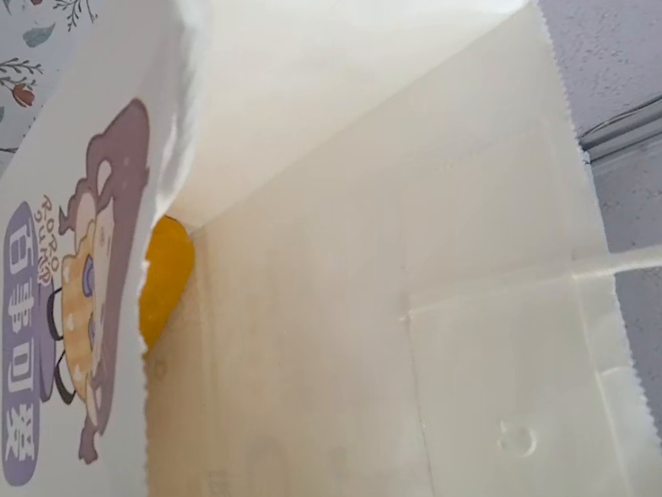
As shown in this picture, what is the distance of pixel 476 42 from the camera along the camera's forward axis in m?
0.192

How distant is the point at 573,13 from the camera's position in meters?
0.734

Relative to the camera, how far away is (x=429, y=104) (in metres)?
0.197

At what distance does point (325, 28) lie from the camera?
0.563 feet

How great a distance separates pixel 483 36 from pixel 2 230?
0.497 ft

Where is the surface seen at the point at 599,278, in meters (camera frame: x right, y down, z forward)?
(0.056, 0.008, 0.163)

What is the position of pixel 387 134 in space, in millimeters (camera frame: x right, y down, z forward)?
(14, -34, 205)

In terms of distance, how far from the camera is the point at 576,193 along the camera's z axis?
16.9cm

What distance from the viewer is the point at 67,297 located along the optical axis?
110 mm

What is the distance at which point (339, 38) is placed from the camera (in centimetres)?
17.7

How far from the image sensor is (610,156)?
3.052 feet

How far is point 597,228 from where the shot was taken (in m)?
0.165

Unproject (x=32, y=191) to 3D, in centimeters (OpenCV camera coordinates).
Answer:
(-8.0, -1.6, 14.2)
